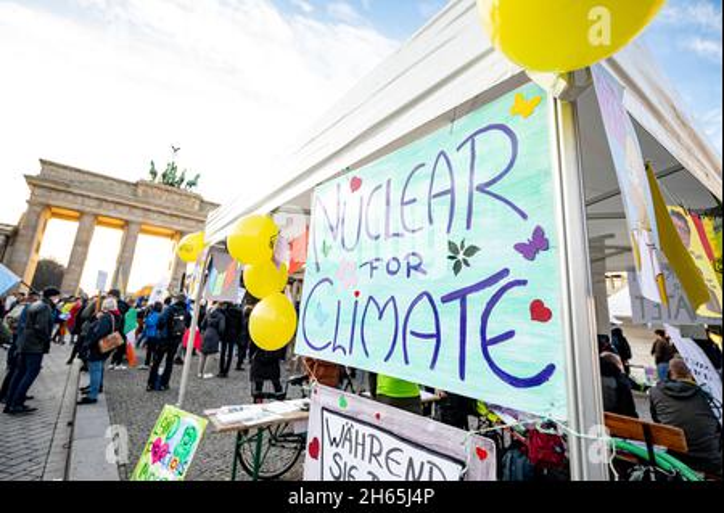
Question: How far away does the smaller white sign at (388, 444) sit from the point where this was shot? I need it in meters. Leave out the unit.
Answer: 1.85

